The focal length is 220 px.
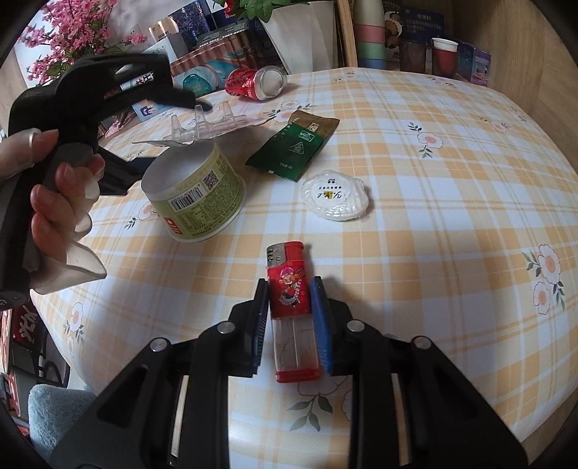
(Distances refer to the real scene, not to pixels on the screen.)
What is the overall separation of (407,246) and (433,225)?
29mm

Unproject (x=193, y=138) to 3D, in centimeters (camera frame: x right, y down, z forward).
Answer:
(-6.5, -6.3, 13.2)

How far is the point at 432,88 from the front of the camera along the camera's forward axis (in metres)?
0.27

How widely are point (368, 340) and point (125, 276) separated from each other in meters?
0.21

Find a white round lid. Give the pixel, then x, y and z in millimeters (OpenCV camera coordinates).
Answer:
(335, 198), at (32, -22, 149)

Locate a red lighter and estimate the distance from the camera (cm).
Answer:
(290, 295), 12.1 cm

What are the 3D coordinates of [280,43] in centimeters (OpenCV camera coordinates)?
(-2.0, -41.1, 35.8)

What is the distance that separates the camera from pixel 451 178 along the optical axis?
0.508 feet

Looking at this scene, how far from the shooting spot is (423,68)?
352 millimetres

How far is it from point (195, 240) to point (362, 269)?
130mm

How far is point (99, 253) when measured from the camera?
0.20 meters

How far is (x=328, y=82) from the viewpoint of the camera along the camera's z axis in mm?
322

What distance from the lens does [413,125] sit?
0.683 ft

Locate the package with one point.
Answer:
(213,126)

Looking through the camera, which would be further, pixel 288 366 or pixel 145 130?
pixel 145 130

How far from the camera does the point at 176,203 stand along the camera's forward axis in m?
0.14

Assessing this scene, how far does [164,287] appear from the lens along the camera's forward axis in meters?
0.15

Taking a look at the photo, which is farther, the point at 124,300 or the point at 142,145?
the point at 142,145

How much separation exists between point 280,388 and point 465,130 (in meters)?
0.32

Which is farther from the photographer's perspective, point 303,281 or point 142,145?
point 142,145

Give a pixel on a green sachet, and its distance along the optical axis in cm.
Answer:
[294, 144], 19.8 cm

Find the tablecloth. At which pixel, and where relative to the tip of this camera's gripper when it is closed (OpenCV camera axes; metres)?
[451, 180], offset (0.141, -0.081, 0.025)

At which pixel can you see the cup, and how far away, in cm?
(197, 198), 14.9 cm
